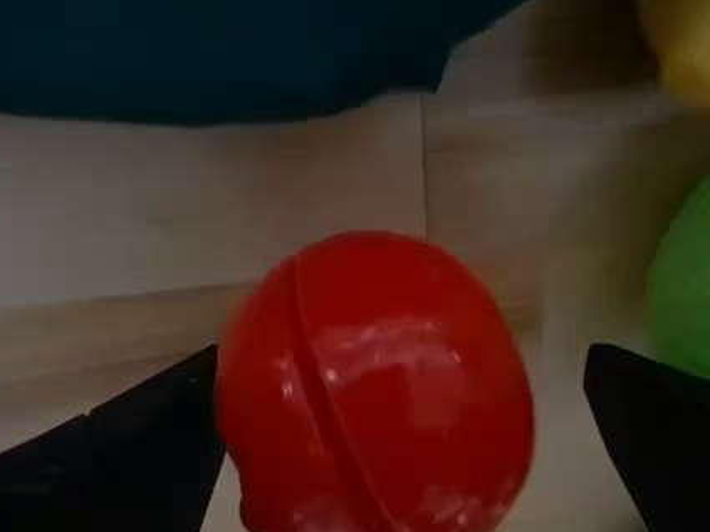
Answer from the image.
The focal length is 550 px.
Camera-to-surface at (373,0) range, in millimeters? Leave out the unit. 71
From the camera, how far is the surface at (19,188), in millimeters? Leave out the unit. 101
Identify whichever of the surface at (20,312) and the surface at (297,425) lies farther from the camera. surface at (20,312)
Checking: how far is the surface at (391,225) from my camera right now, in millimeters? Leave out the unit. 110
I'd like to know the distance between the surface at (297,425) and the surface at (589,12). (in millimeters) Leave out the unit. 92
